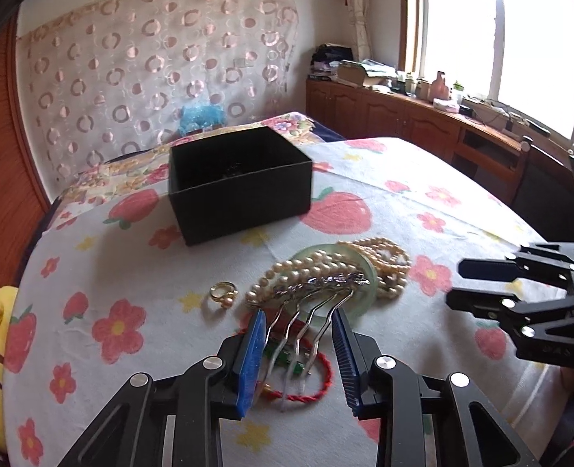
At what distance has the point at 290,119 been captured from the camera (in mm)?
1373

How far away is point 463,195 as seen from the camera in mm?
291

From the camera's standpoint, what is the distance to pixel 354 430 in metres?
0.102

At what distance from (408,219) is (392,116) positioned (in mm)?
1461

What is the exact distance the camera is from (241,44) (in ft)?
5.224

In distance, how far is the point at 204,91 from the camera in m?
1.751

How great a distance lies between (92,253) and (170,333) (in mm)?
159

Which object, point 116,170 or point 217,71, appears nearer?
point 116,170

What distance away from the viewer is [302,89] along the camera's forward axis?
2068mm

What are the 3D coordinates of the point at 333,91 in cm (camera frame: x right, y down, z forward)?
(36.4, -116.9, 178.5)

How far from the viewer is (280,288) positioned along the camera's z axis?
16.6cm

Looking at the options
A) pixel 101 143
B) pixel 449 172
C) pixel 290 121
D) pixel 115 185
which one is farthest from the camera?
pixel 101 143

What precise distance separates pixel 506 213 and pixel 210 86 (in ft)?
6.992

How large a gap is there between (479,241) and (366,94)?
65.22 inches

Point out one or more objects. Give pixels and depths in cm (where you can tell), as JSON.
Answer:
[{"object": "hair comb", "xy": [320, 292], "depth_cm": 16.8}, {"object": "red cord bracelet", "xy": [312, 387]}, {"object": "black box", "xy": [241, 188], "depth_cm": 20.5}, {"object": "pearl necklaces", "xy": [341, 267]}]

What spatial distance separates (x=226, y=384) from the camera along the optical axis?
0.216 ft

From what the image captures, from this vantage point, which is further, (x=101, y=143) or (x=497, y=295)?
(x=101, y=143)

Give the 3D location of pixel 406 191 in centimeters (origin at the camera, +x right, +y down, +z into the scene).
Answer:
(15.0, -5.5, 29.0)
